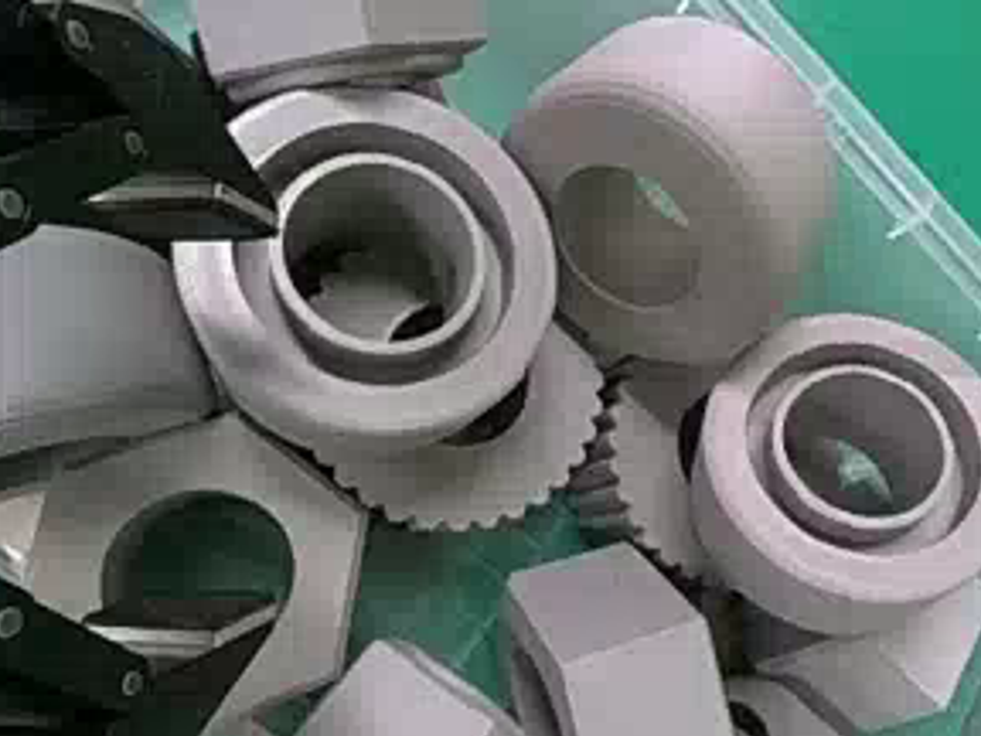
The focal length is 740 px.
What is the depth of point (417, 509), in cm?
24.1
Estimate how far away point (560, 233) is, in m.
0.236
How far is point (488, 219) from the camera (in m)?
0.220
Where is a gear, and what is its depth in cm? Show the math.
Location: (458, 485)
Edges: (385, 513), (601, 383)
Apparent size = sqrt((601 - 385)^2 + (513 - 383)^2) = 252 px
Physical size: about 8.8 cm
Depth = focal length * physical size / apparent size = 740 * 8.8 / 252 = 25.8 cm
